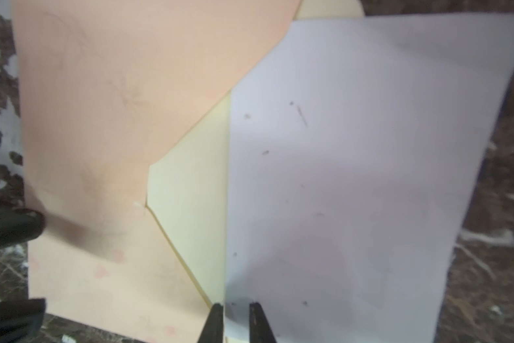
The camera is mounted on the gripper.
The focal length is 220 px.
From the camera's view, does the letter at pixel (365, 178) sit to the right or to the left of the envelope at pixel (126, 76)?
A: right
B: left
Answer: A
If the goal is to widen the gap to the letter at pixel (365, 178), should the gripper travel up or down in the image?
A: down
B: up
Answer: A
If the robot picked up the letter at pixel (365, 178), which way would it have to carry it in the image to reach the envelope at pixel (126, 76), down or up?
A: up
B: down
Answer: A
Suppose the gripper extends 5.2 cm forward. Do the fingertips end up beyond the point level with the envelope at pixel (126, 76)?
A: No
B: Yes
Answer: B
